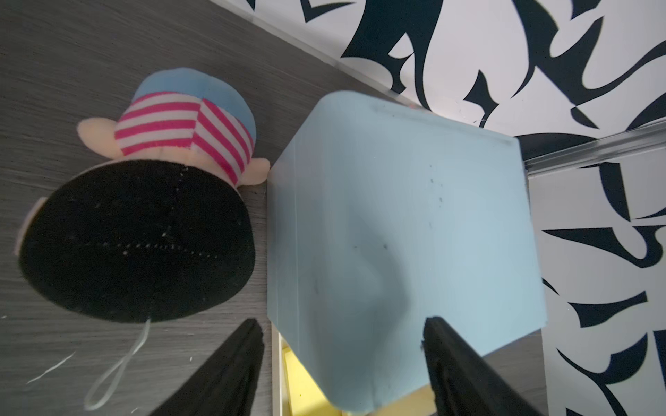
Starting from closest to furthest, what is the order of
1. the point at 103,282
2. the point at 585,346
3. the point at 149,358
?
the point at 103,282, the point at 149,358, the point at 585,346

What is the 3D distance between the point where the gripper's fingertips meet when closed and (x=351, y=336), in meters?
0.006

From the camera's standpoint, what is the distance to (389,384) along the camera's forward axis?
9.7 cm

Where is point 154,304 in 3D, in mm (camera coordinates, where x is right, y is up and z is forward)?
(-99, -53, 126)

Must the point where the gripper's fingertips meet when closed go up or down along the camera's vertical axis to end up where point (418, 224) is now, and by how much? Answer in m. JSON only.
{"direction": "up", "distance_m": 0.039}

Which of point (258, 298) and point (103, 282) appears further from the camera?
point (258, 298)

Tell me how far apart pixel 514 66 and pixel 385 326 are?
1.369 ft

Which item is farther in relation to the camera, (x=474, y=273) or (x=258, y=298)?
(x=258, y=298)

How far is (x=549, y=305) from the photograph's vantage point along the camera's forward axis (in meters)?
0.52

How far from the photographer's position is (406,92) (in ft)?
1.33

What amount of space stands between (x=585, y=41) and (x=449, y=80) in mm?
162

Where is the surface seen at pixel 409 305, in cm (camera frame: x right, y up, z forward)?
(3.3, -4.6, 10.8)

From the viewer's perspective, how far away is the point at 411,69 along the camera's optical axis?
14.37 inches

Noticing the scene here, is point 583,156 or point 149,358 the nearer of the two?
point 149,358

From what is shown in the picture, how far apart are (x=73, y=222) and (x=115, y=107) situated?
145 millimetres

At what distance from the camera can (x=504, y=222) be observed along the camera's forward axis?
6.36 inches

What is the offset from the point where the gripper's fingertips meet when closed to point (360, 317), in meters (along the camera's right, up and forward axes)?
(0.009, 0.005, 0.001)

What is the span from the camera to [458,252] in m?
0.13

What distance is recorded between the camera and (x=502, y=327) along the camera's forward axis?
14.0 cm

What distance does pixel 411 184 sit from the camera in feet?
0.40

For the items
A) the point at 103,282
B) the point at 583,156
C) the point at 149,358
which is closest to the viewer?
the point at 103,282

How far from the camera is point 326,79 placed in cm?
31.9

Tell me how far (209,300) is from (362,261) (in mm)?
105

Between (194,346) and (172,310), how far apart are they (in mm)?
96

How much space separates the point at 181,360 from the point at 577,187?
750 mm

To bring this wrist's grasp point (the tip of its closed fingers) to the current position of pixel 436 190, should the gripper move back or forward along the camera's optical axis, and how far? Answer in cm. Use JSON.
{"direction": "forward", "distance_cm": 3.6}

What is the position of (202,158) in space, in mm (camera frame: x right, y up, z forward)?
(-95, 27, 162)
